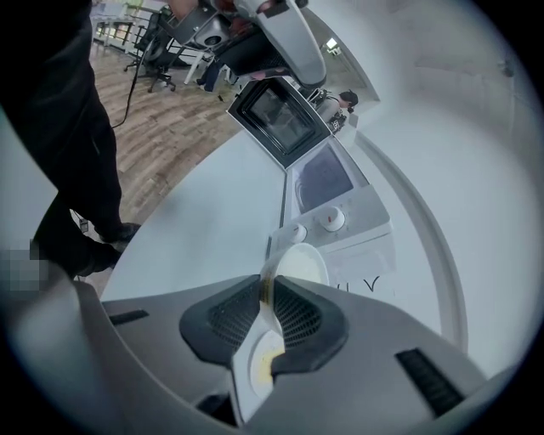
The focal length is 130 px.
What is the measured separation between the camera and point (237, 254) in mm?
257

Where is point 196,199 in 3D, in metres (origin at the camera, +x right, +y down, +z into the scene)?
(-0.148, -0.032, 0.240)

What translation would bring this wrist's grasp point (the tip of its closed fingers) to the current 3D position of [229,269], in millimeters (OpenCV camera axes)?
(-72, 53, 124)

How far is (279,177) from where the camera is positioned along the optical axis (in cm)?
52.0

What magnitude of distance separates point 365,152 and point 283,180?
6.508 ft

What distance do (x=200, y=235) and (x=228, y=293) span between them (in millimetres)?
176

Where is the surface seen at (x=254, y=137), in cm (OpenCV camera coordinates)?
(-6.4, -32.6, 48.7)

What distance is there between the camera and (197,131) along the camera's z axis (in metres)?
1.285

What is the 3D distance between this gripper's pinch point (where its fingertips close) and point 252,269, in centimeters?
17.5

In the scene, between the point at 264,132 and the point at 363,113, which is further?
the point at 363,113

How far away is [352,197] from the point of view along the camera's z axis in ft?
0.650

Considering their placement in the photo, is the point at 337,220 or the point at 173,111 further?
the point at 173,111

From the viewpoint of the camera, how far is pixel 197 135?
126.2 centimetres

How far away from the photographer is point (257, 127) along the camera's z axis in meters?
0.462

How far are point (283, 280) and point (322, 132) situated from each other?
1.689 feet

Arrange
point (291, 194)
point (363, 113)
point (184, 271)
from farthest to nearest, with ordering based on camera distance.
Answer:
point (363, 113) → point (291, 194) → point (184, 271)

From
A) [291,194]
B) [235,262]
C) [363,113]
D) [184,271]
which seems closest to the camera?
[184,271]

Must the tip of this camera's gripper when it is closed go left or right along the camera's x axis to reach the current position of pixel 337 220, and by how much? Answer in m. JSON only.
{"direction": "right", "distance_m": 0.111}

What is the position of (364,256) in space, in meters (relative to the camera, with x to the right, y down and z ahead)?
(0.178, 0.078, 0.205)

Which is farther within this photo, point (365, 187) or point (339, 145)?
point (339, 145)

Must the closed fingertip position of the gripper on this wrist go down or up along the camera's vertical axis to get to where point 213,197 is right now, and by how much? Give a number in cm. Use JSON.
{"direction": "up", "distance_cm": 9.2}

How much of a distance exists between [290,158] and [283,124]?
142mm

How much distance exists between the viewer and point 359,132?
171.9 cm

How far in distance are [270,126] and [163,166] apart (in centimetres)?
101.3

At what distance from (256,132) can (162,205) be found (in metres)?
0.453

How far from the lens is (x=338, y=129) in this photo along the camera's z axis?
2161mm

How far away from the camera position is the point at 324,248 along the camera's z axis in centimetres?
20.2
